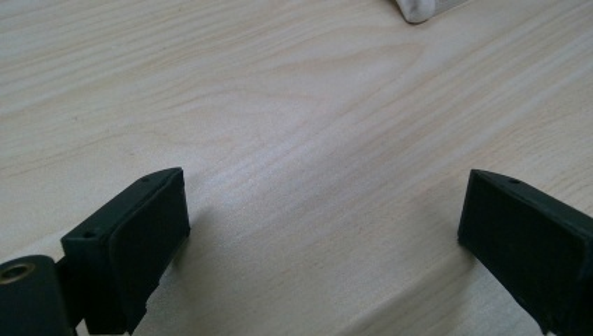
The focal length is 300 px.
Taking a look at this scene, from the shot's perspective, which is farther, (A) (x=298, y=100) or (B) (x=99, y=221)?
(A) (x=298, y=100)

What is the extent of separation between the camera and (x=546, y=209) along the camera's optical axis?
60 millimetres

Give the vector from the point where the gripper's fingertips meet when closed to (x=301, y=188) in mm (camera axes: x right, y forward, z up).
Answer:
(-8, -5, 0)

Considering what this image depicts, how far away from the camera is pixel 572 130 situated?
120 mm

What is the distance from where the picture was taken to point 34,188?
0.355ft

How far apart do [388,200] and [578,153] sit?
78 mm

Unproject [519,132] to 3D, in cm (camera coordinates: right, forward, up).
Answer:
(8.8, 11.9, 1.4)

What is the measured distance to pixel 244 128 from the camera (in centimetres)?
12.0

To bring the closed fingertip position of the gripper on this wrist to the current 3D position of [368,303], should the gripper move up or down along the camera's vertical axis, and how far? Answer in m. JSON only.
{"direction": "down", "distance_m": 0.034}

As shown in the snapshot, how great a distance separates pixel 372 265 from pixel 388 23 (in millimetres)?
114

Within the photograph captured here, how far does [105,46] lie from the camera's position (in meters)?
0.138

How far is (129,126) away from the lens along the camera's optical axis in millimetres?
120

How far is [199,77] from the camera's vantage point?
0.131 metres

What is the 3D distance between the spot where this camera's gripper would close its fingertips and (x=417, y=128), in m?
0.045

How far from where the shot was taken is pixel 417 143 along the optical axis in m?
0.117

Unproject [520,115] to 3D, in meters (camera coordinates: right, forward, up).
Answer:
(0.091, 0.123, 0.021)

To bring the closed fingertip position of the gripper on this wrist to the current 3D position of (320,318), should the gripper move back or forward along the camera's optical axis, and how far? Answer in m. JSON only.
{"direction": "back", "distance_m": 0.023}

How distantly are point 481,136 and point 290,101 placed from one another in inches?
3.04

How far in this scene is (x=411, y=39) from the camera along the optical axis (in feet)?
0.464

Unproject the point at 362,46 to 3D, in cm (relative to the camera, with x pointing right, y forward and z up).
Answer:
(3.0, 13.9, 5.6)

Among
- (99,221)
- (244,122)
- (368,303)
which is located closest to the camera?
(99,221)

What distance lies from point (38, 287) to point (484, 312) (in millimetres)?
111

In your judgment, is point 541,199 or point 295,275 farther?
point 295,275

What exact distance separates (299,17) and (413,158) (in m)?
0.088

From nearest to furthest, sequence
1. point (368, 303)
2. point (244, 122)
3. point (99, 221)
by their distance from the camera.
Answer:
point (99, 221), point (368, 303), point (244, 122)

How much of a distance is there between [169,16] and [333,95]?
92 mm
